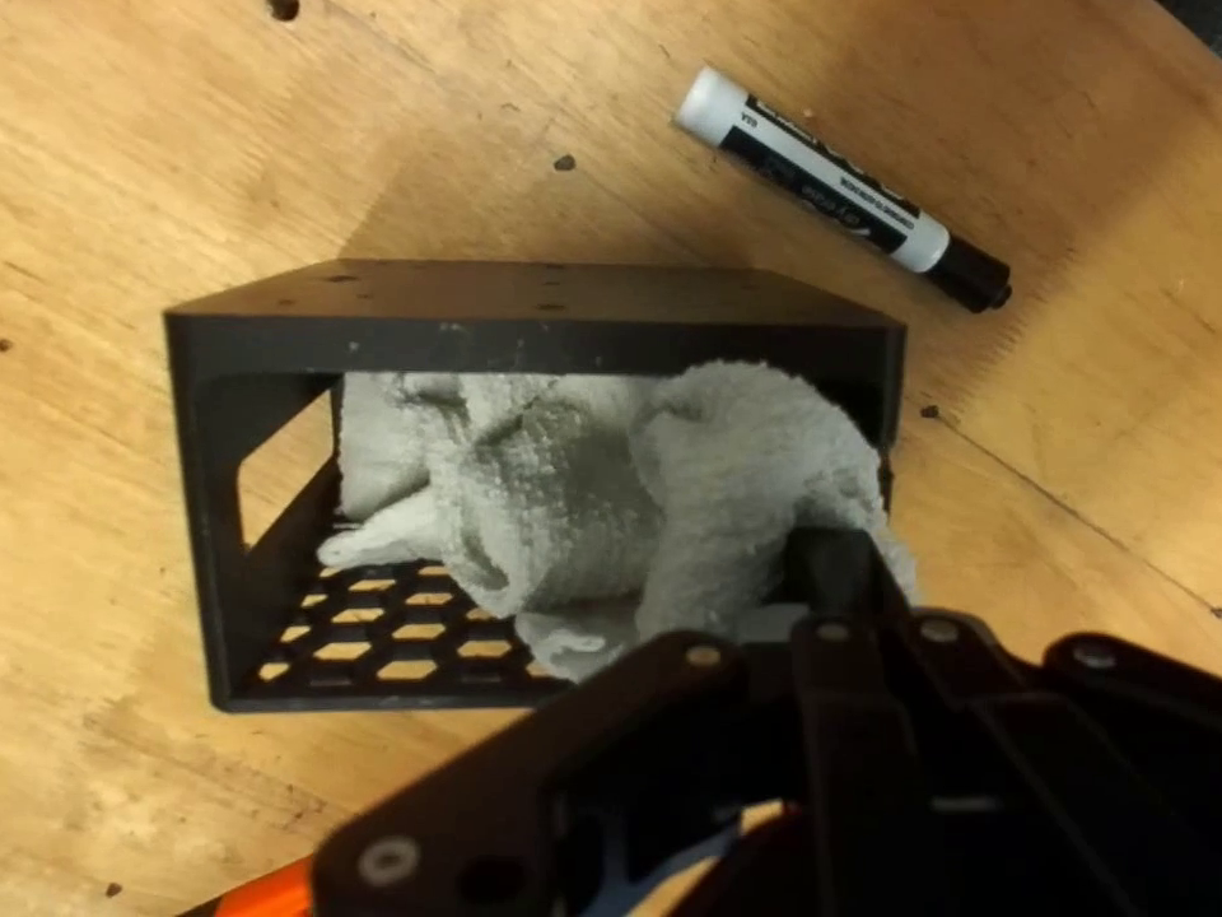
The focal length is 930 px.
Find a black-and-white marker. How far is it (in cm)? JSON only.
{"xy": [844, 190], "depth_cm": 28.0}
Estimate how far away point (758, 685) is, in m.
0.124
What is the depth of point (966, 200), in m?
0.302
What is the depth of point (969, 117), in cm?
29.5
